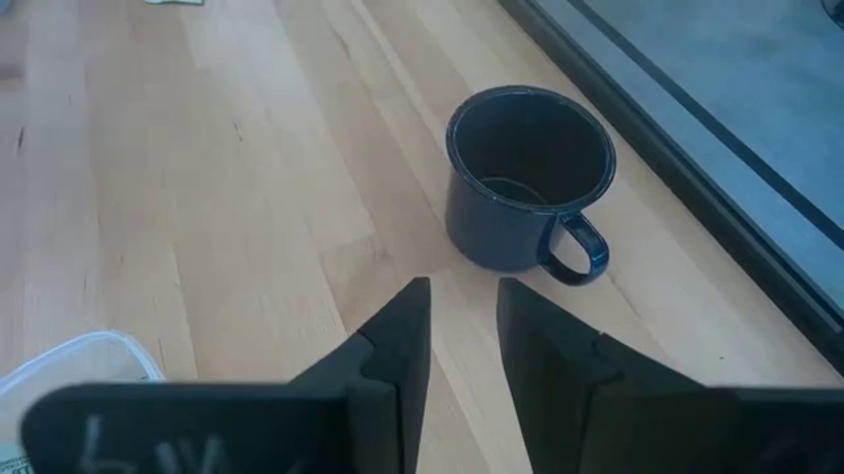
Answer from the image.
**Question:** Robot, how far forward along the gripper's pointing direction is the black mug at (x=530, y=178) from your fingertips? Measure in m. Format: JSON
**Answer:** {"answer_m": 0.232}

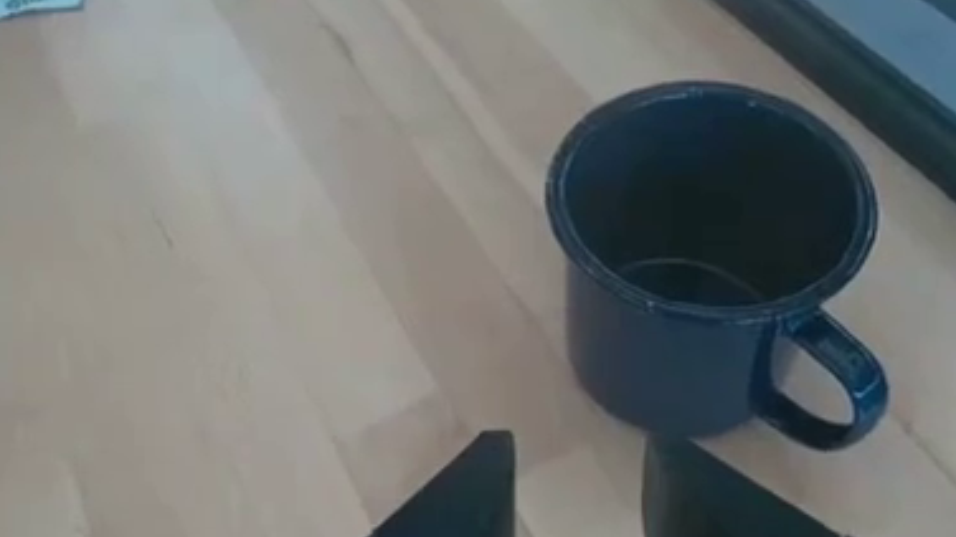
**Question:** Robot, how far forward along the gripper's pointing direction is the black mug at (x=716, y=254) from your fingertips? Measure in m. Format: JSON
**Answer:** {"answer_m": 0.233}

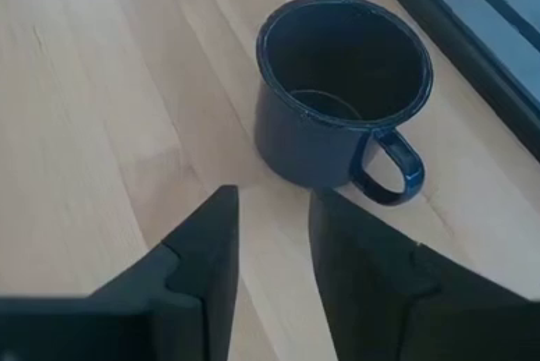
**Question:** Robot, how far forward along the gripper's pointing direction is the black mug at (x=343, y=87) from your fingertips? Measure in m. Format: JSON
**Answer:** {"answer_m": 0.230}

